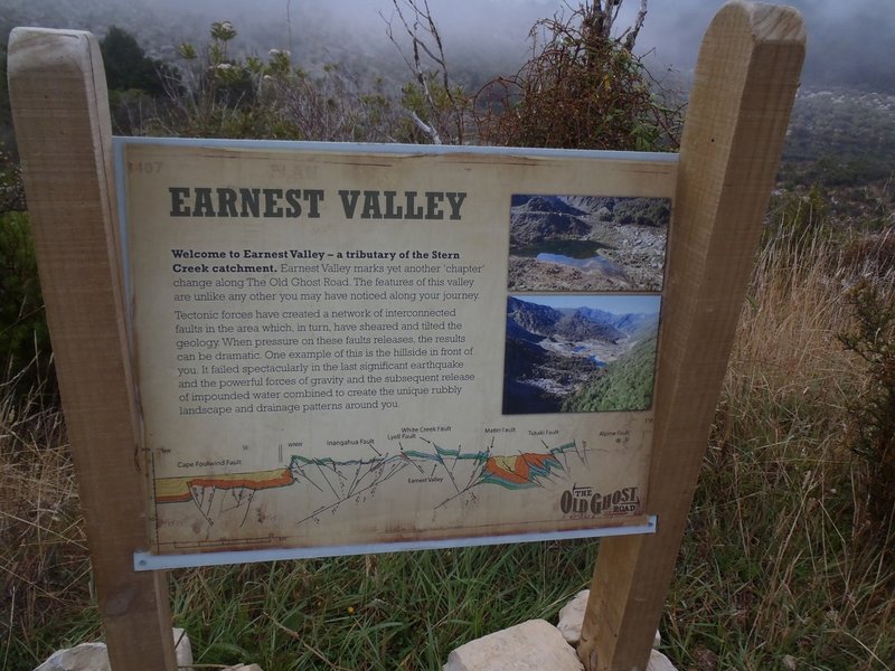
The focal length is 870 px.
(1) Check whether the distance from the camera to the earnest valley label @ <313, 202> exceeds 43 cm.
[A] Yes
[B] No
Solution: [A]
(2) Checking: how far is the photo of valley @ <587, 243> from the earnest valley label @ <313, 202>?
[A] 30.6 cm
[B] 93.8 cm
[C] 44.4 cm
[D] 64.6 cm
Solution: [A]
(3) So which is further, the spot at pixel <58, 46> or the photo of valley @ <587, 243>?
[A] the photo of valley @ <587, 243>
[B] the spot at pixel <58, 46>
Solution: [A]
